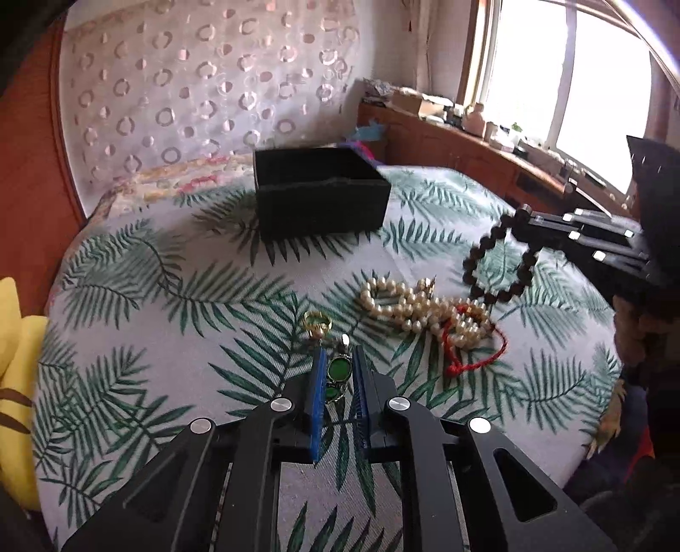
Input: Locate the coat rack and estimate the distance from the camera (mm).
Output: I can't find the coat rack in this picture.
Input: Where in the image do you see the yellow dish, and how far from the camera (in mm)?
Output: I can't see the yellow dish here.
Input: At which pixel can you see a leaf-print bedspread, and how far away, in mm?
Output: (170, 340), 158 millimeters
